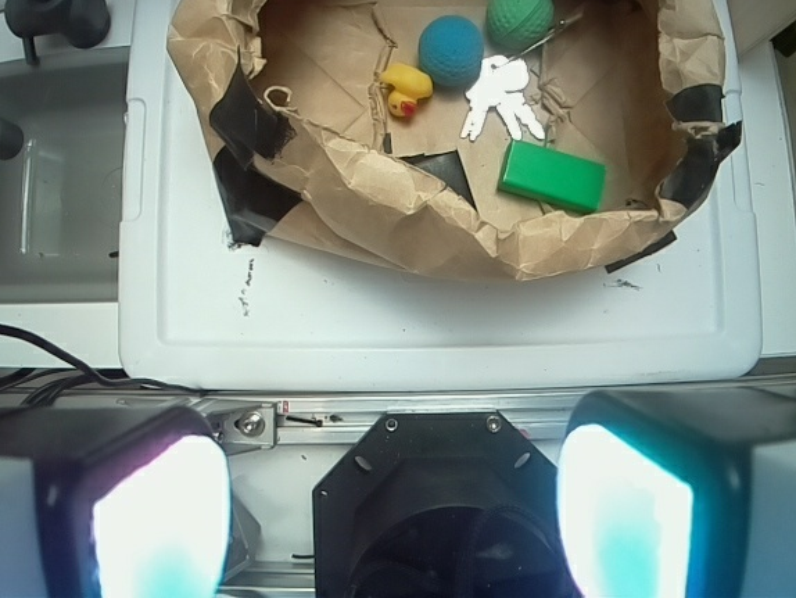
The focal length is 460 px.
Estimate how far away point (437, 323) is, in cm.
28.8
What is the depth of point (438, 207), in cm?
18.8
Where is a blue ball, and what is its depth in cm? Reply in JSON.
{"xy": [450, 46], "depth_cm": 27.4}
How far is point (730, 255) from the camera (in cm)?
29.1
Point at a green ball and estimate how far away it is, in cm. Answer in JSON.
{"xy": [520, 7], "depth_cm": 27.0}
